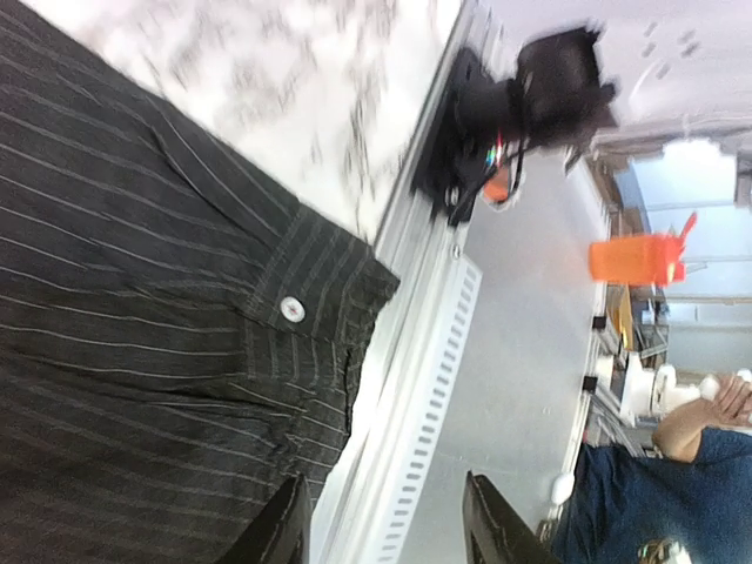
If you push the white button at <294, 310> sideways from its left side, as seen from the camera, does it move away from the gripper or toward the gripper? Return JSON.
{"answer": "toward the gripper"}
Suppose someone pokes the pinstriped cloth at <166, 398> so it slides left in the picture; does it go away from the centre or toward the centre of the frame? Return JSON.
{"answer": "away from the centre"}
